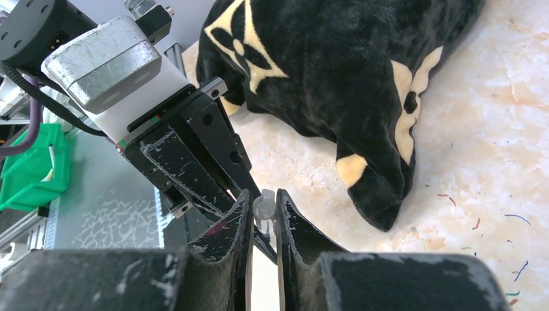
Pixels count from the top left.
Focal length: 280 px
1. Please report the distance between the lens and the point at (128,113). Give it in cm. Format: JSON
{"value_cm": 16.4}
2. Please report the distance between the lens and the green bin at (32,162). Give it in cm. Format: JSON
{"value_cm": 77.1}
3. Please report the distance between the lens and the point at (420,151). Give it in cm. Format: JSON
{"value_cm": 37.1}
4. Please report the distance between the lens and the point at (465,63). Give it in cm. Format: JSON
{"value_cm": 38.7}
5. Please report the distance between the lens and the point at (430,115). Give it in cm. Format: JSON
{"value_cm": 38.3}
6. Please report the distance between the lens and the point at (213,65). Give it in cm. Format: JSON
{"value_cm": 46.7}
